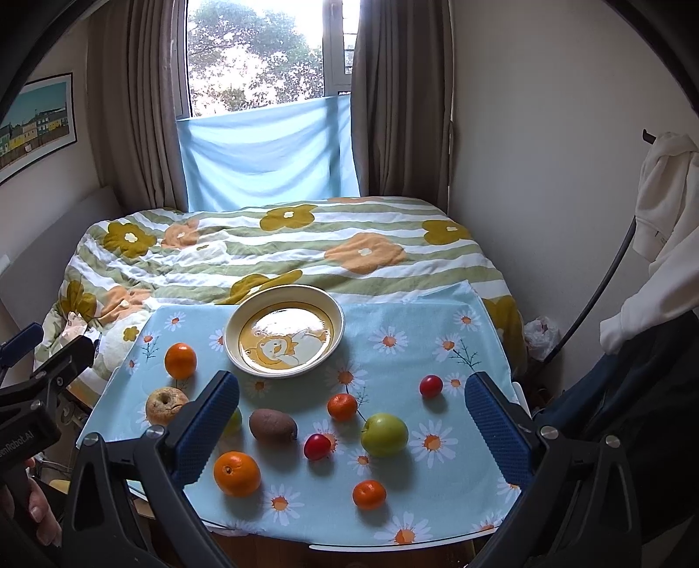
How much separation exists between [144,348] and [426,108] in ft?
5.298

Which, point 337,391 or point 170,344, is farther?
point 170,344

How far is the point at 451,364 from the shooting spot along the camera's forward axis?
0.390 metres

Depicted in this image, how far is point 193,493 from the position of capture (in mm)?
232

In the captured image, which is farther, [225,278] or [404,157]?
[404,157]

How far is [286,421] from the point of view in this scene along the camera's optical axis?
0.297 m

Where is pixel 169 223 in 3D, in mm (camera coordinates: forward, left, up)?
(1249, 1043, 436)

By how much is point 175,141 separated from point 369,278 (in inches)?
57.47

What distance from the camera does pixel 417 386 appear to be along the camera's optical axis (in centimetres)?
36.5

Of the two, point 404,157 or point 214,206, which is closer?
point 404,157

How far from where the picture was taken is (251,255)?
1001mm

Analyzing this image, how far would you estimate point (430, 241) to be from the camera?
1021 mm

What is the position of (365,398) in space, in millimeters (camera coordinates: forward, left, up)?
(355, -20, -139)

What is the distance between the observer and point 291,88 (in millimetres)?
1201

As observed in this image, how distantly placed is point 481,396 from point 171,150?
182.1 centimetres

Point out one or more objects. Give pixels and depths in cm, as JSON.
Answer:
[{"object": "small tangerine", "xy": [369, 495], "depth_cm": 22.7}, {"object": "kiwi", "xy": [273, 425], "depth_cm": 28.8}]

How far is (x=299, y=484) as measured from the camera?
0.261 m

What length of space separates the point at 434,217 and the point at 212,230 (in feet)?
3.529
